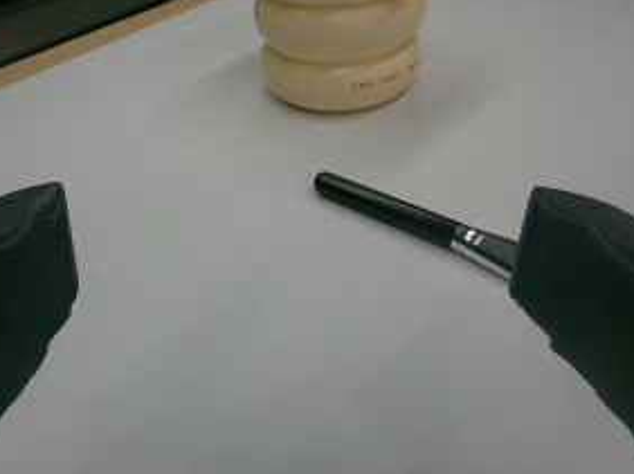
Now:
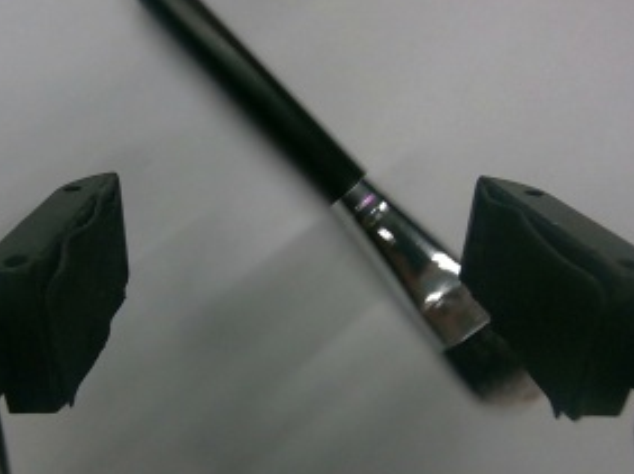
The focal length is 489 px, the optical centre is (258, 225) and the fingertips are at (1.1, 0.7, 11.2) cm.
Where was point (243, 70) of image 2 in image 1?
[385, 201]
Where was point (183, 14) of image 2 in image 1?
[344, 187]
